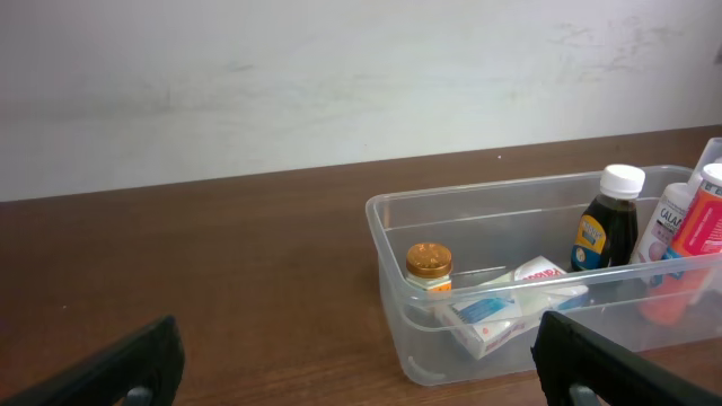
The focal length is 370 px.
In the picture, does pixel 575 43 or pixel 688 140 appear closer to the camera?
pixel 575 43

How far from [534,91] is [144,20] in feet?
2.053

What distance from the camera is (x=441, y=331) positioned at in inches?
8.91

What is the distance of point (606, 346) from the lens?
0.072 meters

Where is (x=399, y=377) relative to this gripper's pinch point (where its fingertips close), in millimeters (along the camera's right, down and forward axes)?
(29, 98, 182)

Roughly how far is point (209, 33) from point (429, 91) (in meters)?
0.348

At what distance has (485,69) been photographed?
617 millimetres

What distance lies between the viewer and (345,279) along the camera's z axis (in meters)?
0.378

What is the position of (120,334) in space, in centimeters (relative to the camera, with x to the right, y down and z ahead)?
(-21.6, 11.6, 32.2)

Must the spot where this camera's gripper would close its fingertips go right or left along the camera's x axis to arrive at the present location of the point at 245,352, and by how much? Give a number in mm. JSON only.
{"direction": "left", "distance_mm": 96}

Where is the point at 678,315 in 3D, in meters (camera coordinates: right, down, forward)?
(0.238, 0.084, 0.273)

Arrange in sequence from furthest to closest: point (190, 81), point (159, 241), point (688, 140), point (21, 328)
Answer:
point (688, 140) > point (190, 81) > point (159, 241) > point (21, 328)

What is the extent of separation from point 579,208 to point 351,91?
376 millimetres

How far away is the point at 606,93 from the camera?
68.4 centimetres

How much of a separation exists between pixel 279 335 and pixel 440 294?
6.44 inches

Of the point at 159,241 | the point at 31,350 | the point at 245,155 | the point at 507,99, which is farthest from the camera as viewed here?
the point at 507,99

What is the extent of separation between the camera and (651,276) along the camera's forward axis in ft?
0.763

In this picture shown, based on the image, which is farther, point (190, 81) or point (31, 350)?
point (190, 81)

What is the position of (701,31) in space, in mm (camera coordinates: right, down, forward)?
(618, -316, 664)

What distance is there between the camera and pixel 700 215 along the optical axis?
260 millimetres

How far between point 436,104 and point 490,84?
0.332 feet

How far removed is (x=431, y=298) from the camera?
21.8 centimetres

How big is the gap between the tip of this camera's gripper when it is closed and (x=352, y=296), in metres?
0.267

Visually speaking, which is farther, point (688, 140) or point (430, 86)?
point (688, 140)

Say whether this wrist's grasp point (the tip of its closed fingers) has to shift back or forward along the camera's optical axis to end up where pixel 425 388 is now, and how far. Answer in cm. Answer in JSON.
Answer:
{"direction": "forward", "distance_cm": 17.3}

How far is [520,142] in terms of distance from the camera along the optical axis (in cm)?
69.4

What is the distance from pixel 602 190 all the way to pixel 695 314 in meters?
0.114
